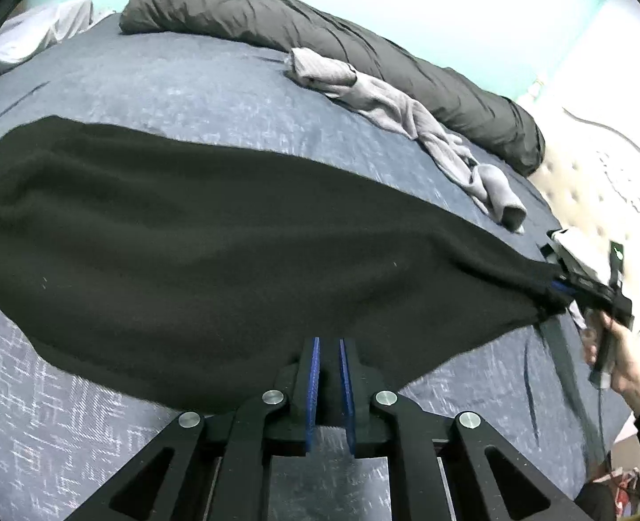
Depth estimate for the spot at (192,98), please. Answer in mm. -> 315
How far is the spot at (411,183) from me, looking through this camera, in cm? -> 41.0
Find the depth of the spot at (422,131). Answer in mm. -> 571
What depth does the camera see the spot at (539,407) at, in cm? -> 23.5
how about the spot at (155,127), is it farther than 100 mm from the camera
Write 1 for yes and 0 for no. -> 1
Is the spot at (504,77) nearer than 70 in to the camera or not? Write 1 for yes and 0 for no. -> 1
